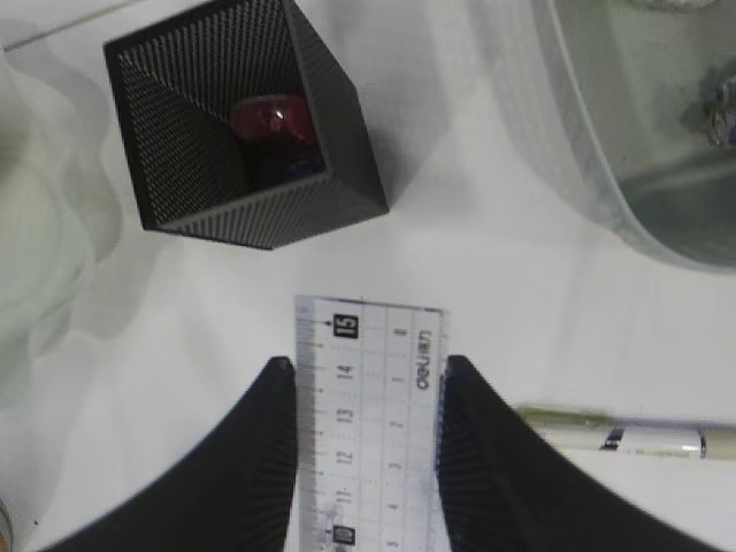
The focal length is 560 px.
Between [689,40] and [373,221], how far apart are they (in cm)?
16.8

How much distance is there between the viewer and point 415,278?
28.6 centimetres

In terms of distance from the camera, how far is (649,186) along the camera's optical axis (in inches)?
10.21

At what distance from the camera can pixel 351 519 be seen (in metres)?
0.124

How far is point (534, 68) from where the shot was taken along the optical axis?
0.277 m

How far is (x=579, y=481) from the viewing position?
7.4cm

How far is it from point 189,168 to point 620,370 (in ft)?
0.697

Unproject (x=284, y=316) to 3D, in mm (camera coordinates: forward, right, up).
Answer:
(302, -45, -34)

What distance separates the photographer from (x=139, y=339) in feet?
1.057

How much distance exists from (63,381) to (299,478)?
26.7cm

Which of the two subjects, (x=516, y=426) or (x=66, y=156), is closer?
(x=516, y=426)

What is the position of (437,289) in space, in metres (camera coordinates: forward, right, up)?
(0.283, 0.034, -0.018)

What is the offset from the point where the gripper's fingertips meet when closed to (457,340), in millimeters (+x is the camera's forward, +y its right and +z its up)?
(159, 45, -18)

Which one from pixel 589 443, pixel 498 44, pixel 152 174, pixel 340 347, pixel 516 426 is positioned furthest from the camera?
pixel 498 44

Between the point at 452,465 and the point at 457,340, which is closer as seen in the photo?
the point at 452,465

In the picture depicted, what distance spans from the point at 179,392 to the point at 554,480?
0.910 feet

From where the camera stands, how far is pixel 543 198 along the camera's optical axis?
0.896 ft

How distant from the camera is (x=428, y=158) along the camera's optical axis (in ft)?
0.944

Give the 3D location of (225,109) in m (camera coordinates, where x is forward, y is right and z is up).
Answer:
(0.280, -0.071, 0.071)

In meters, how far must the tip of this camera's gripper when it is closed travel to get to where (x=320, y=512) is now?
0.033

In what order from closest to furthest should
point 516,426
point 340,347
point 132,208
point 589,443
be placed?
point 516,426, point 340,347, point 589,443, point 132,208

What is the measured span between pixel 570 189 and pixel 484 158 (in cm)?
4.4

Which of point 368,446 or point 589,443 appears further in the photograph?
point 589,443

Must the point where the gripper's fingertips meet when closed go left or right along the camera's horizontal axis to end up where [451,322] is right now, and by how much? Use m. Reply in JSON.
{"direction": "right", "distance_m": 0.042}

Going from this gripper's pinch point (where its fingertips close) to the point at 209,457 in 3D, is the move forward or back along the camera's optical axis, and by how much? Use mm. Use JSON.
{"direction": "back", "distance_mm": 41}

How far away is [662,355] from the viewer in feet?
0.844

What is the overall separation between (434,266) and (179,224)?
13.0cm
